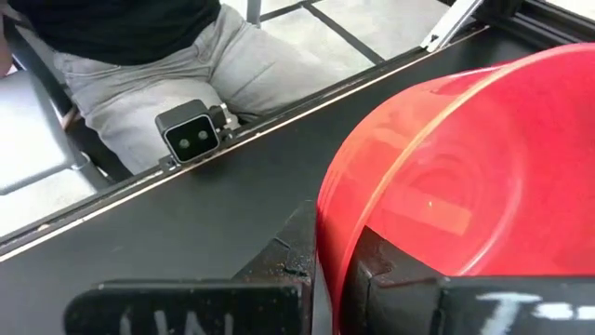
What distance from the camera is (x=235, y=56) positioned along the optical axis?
2.047 feet

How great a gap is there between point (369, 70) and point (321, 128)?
0.115 metres

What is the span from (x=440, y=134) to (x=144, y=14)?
22.70 inches

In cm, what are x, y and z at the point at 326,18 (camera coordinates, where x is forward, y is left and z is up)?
(209.8, -21.9, 103.1)

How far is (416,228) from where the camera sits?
134 mm

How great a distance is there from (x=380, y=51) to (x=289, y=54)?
1377 millimetres

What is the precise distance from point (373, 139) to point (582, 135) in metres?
0.090

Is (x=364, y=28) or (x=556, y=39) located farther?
(x=364, y=28)

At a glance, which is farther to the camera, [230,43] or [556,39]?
[230,43]

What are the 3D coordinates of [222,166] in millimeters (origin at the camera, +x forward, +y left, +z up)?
(298, 71, 1)

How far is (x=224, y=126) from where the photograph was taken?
0.980 ft

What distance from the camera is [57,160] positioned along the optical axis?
0.373 m

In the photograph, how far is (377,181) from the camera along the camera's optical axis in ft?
0.242

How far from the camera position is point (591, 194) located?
0.398 feet

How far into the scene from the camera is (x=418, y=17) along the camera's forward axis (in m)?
2.053

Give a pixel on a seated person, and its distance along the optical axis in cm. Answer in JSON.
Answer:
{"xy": [178, 56], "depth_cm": 60.5}

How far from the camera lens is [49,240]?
26.5 cm

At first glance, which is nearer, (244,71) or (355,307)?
(355,307)
